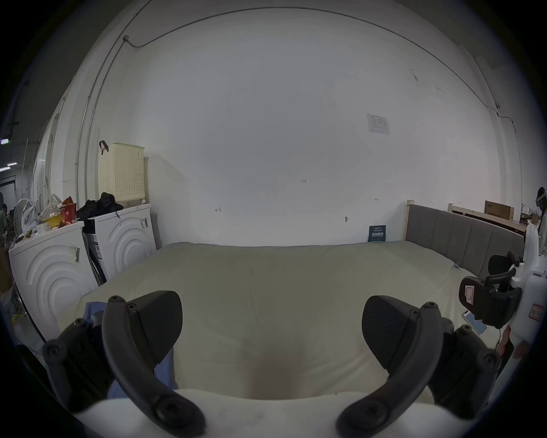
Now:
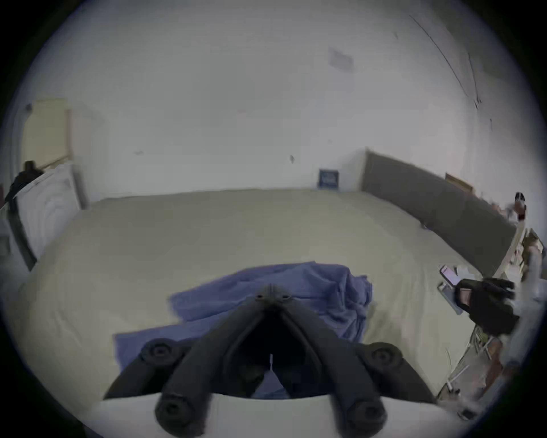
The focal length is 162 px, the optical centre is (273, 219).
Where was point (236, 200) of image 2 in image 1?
[301, 255]
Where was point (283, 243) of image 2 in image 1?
[342, 291]
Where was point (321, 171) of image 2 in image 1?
[371, 227]
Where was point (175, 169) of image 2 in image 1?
[248, 227]
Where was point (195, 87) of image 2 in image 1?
[262, 159]
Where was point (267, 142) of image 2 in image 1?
[324, 206]
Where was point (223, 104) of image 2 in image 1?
[287, 174]
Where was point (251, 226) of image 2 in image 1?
[317, 278]
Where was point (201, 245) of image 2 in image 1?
[282, 291]
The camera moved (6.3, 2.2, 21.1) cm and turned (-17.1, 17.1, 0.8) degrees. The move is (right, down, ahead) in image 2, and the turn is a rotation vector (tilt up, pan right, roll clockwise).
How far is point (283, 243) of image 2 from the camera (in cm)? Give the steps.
In image 1: (342, 291)
Lens distortion: too large to triangulate
Depth by eye ~ 50.0 cm
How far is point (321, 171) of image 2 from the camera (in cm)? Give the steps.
In image 1: (371, 227)
Lens distortion: too large to triangulate
Depth by eye ~ 107.7 cm
